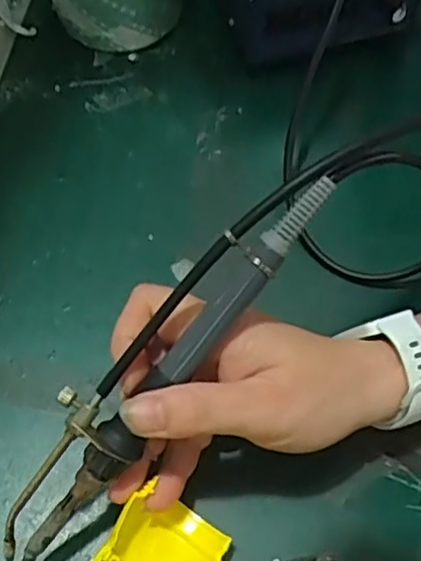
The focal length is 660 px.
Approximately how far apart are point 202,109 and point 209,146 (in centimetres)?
2.7

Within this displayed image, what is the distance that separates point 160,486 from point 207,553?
0.04 metres

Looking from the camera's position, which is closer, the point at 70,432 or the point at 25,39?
the point at 70,432

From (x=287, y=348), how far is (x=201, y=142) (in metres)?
0.19

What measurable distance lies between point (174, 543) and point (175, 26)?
13.11 inches

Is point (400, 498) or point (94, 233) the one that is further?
point (94, 233)

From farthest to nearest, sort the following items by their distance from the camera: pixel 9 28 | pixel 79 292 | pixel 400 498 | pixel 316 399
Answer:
pixel 9 28 → pixel 79 292 → pixel 400 498 → pixel 316 399

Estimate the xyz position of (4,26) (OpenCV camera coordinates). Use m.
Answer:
(-0.128, -0.153, 0.440)

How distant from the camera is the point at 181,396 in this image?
25.3 cm

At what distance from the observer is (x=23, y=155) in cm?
42.2

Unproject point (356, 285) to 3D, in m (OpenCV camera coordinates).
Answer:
(0.084, 0.004, 0.385)

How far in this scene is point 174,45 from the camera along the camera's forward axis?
46.4 cm

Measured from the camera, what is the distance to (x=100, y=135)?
0.43 metres

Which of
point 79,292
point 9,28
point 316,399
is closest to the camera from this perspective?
point 316,399

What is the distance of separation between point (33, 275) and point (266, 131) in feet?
0.55

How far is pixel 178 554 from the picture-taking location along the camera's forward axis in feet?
0.98

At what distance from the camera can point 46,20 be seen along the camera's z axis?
1.522 ft

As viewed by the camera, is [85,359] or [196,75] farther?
[196,75]

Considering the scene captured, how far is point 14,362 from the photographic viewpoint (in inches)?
13.91

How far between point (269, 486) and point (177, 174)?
0.20m

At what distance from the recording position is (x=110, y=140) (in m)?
0.43

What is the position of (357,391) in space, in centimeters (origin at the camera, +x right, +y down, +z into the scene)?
(6.2, 4.7, 27.3)

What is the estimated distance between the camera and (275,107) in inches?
17.16
